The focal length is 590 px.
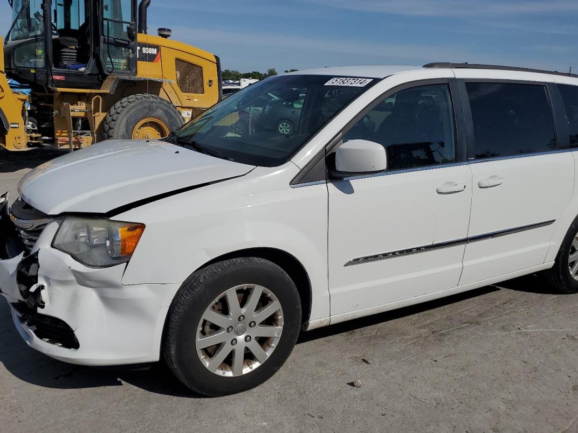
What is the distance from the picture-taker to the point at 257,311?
10.5ft

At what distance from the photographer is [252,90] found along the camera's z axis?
14.8 feet

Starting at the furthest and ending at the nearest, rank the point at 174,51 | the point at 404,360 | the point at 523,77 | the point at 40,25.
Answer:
the point at 174,51, the point at 40,25, the point at 523,77, the point at 404,360

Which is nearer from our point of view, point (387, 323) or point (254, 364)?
point (254, 364)

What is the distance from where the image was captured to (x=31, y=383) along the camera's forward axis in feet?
10.8

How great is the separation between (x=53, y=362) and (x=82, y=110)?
748cm

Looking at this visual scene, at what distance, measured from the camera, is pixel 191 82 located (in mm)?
11899

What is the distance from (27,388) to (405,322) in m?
2.50

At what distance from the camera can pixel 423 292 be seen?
3.86 meters

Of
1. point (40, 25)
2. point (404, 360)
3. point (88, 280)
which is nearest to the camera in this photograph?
point (88, 280)

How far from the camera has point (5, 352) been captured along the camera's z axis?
11.8ft

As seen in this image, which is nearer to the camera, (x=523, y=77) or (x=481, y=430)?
(x=481, y=430)

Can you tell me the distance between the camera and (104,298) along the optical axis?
2828mm

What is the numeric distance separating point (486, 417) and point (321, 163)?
1.64 m

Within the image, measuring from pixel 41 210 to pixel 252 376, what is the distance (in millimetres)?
1419

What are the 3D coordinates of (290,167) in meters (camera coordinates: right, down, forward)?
(0.01, -0.27, 3.22)

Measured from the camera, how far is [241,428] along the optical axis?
9.65ft

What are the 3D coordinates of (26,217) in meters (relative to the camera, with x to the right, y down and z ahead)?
(-1.41, 0.01, 3.21)

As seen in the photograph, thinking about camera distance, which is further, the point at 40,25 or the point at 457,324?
the point at 40,25

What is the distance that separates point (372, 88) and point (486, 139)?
3.35 ft

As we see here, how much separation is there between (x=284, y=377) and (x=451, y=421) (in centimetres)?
97

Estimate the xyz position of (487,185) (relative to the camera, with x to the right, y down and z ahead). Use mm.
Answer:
(1358, -212, 3950)

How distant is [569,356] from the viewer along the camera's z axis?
3.84 metres
